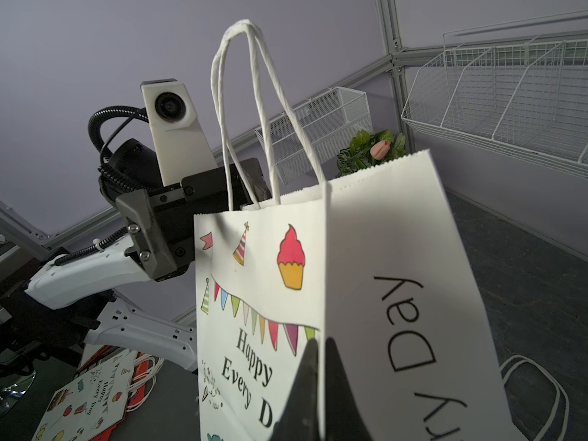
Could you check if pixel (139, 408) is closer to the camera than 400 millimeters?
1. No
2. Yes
1.
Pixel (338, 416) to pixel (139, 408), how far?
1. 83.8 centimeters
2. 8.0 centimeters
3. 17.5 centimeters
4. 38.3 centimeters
1.
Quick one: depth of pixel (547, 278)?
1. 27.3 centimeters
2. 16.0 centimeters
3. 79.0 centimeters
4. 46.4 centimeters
4.
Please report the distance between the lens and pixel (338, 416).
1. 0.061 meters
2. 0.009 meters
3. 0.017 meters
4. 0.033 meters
1.
